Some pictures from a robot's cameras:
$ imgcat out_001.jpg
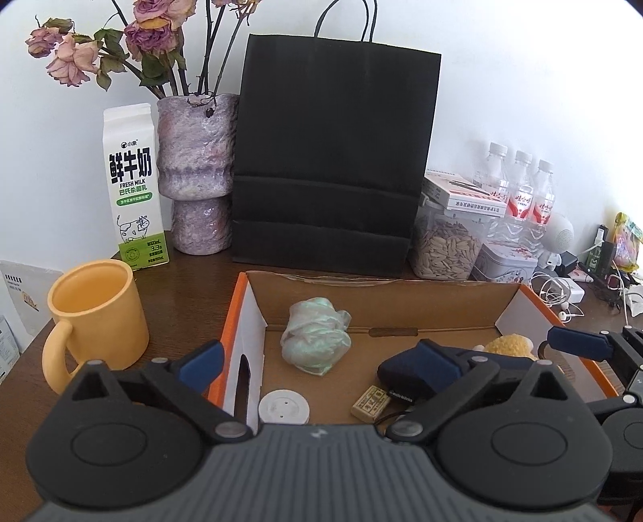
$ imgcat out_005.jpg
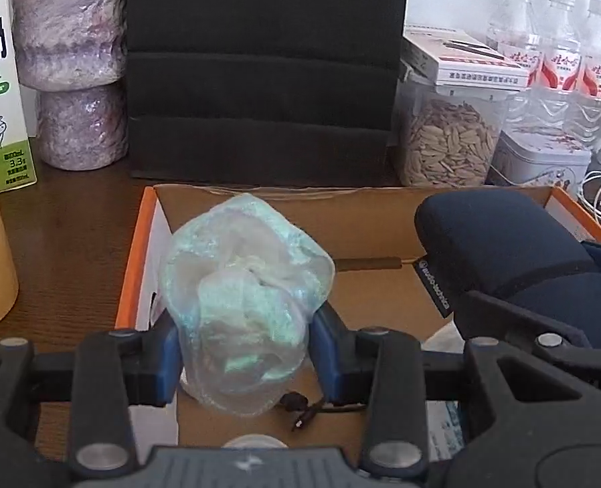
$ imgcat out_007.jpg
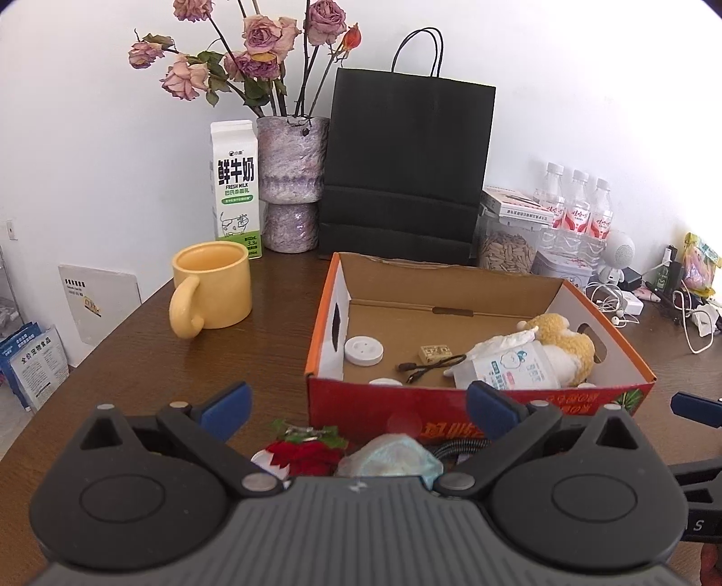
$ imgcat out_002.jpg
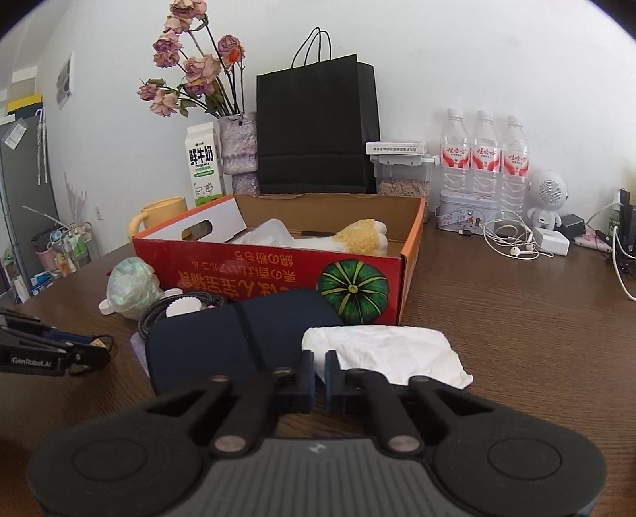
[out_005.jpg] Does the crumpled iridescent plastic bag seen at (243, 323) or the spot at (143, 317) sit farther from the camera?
The spot at (143, 317) sits farther back.

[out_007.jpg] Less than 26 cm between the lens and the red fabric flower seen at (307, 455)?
yes

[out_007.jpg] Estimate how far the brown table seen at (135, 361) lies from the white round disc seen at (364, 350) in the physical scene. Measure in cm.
About 25.3 cm, straight-line.

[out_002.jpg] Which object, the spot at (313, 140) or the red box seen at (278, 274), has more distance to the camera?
The more distant is the spot at (313, 140).

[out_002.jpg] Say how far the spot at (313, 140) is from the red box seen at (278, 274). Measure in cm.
Roughly 40.5 cm in a straight line.

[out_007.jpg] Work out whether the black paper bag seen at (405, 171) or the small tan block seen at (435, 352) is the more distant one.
The black paper bag is farther.

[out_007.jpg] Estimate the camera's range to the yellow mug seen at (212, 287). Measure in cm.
34.4 cm, roughly.

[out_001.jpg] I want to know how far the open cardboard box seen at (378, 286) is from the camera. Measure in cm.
Its depth is about 29.2 cm.

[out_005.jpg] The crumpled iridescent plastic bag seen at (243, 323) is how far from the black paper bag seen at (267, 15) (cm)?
Approximately 36.1 cm.

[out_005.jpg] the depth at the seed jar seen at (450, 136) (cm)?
Looks like 47.3 cm.

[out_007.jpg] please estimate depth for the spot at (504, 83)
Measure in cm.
Depth: 49.0 cm.

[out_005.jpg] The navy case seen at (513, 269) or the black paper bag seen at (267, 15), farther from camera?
It's the black paper bag.

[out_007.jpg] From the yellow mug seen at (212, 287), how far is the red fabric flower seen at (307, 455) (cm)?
Around 22.4 cm, point to point.

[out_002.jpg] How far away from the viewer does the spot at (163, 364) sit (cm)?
Somewhere near 16.2 cm.

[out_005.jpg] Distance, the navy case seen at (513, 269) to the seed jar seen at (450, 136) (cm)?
My estimate is 32.6 cm.

